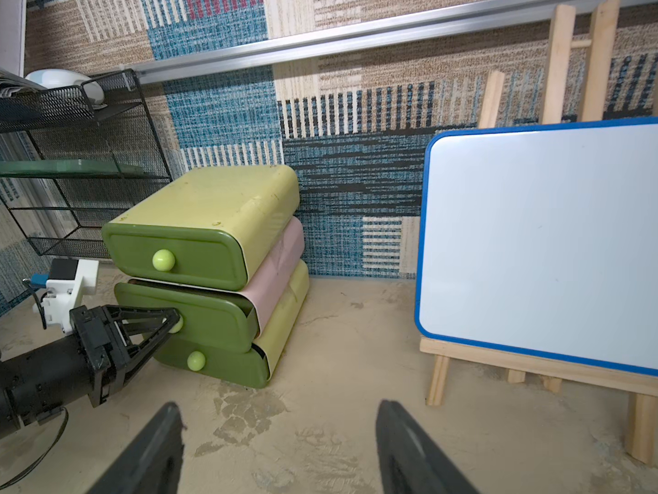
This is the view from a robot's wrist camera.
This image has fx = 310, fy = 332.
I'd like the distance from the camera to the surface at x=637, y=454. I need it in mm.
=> 348 millimetres
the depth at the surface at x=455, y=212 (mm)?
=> 354 millimetres
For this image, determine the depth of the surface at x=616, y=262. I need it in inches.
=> 12.9 inches
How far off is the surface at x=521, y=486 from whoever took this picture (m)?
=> 0.330 metres
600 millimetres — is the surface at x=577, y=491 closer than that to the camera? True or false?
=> true
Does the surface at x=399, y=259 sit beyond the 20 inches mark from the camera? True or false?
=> true
